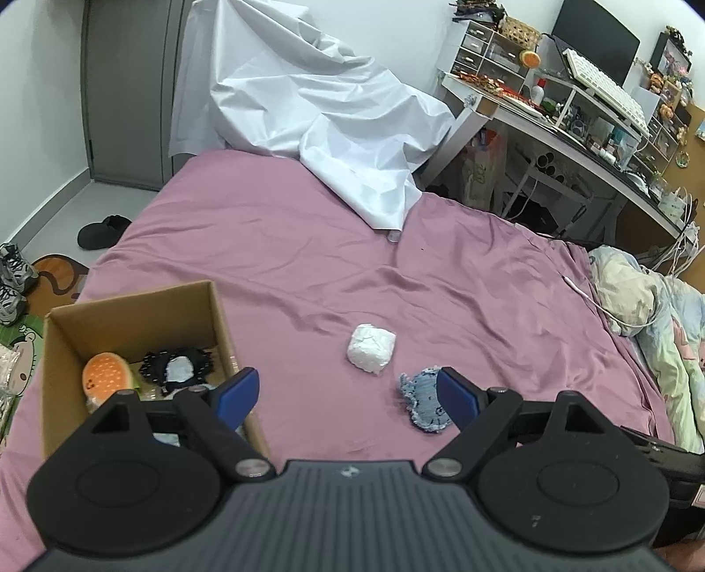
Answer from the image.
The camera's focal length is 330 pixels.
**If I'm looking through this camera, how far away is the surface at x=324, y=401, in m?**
It's about 0.294 metres away.

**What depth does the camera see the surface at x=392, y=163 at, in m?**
About 0.672 metres from the camera.

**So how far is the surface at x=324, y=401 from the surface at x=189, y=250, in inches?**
About 10.0 inches, straight-line.

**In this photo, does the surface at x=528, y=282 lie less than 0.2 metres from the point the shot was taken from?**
No

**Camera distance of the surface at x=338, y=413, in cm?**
28.9 centimetres from the camera.

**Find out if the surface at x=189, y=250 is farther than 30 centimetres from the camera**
Yes

